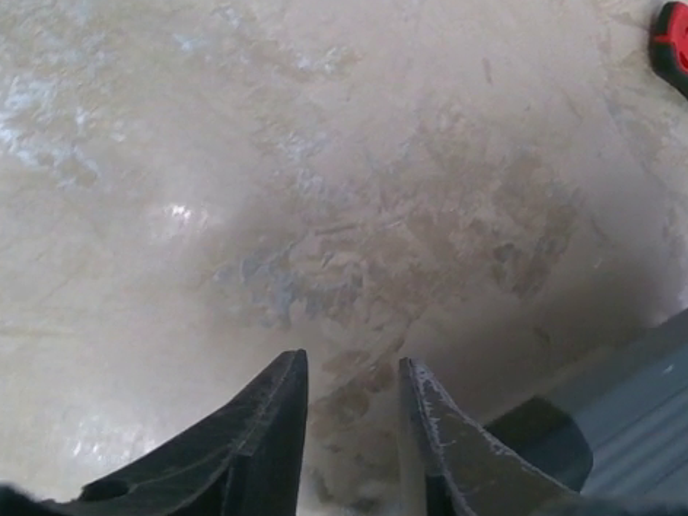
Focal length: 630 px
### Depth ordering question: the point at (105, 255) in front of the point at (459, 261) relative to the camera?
Yes.

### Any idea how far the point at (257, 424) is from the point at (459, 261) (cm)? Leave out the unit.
28.6

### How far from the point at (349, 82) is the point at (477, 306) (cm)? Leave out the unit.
15.8

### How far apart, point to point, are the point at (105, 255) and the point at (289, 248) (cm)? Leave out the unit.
8.6

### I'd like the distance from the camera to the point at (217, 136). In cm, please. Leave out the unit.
29.5

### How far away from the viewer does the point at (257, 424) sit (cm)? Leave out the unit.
9.7

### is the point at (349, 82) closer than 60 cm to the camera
Yes.

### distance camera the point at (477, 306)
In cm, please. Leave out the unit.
38.4

